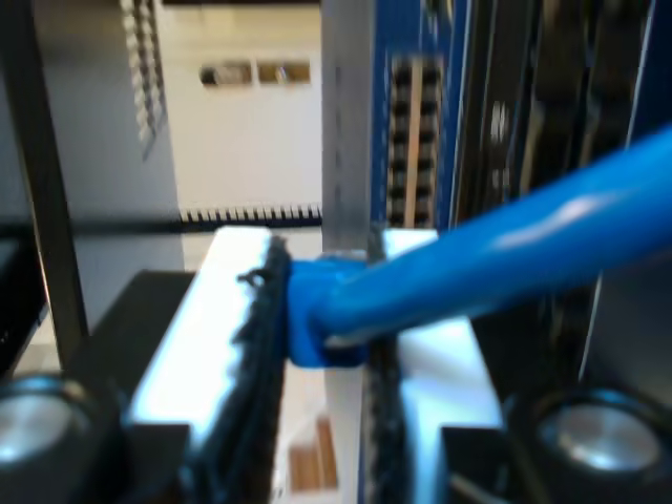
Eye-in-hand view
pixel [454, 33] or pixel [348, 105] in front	pixel [454, 33]
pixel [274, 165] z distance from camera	266 centimeters
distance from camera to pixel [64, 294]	33 centimeters
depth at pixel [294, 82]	264 centimeters
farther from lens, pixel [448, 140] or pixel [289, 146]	pixel [289, 146]
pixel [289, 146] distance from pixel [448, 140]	238 centimeters
